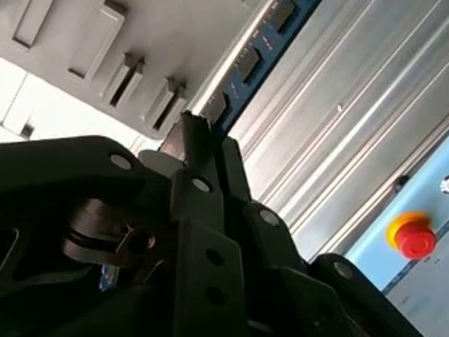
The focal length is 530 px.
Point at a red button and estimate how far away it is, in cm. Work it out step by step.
Position in the image: (414, 238)
Opposite edges: (407, 224), (424, 257)
Span in the image = √((424 − 407)² + (257 − 224)²) = 37 px
True span ≈ 3.0 cm
Depth = focal length × true span ÷ span in the image = 530 × 3.0 ÷ 37 = 43.0 cm
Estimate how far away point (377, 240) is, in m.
0.424
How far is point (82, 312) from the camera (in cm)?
8.0
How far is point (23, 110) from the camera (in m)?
0.410
